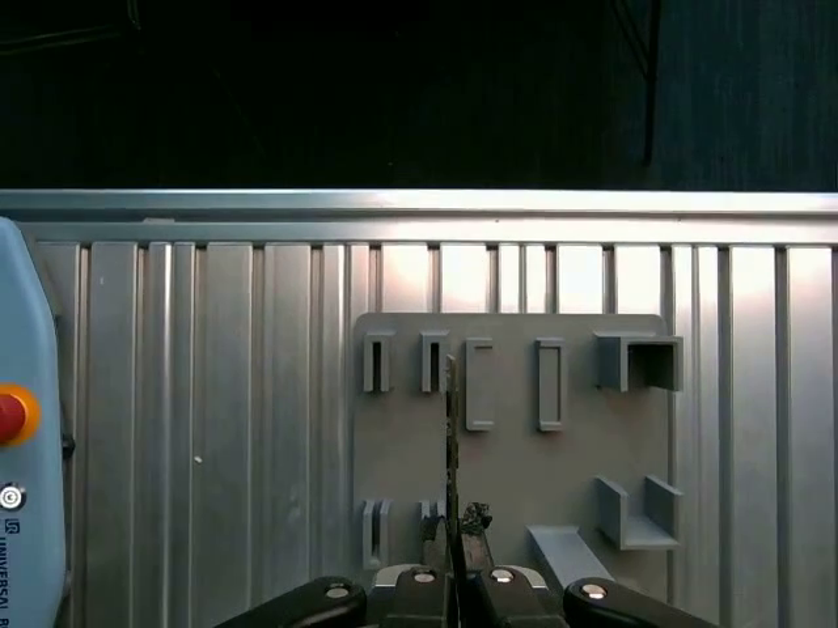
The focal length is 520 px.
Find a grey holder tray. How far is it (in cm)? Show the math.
Location: (566, 425)
Endpoints: (355, 452), (667, 456)
Apparent span = sqrt((667 - 355)**2 + (456 - 452)**2) = 312 px
Real span ~ 20.7 cm
Depth = focal length * real span / apparent span = 520 * 20.7 / 312 = 34.5 cm
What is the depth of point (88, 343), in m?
0.348
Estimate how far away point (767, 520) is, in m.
0.347
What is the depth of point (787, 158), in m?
1.170
